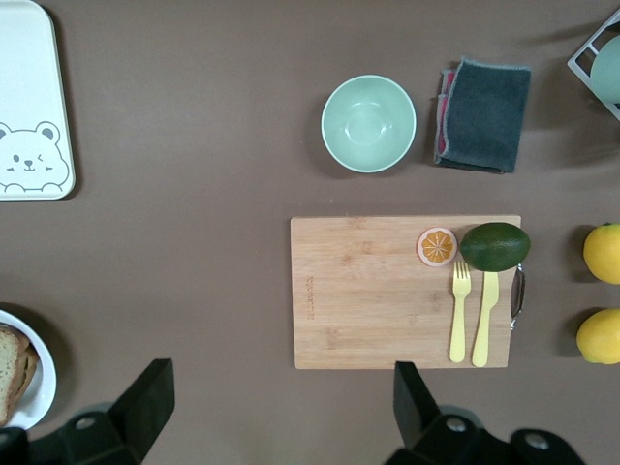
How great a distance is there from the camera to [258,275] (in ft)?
1.889

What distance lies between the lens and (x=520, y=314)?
0.572 meters

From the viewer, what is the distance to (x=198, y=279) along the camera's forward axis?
58.0 cm

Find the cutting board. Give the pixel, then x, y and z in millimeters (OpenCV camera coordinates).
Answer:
[387, 292], at (113, 87, 562)

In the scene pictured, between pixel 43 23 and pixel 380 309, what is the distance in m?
0.628

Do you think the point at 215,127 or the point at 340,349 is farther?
the point at 340,349

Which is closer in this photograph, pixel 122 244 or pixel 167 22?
pixel 167 22

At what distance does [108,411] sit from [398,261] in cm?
47.7

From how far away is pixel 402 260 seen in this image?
551 mm

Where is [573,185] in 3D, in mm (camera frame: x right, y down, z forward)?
(377, -70, 537)

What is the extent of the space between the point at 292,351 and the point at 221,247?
199 mm

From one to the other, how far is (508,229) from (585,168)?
16.6 centimetres

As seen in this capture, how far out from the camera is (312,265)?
1.829 feet

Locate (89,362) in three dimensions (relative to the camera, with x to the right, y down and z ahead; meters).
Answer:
(-0.367, 0.212, 0.611)

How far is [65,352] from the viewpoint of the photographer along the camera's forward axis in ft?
1.997

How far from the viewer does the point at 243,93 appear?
20.84 inches

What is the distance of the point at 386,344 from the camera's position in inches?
22.81
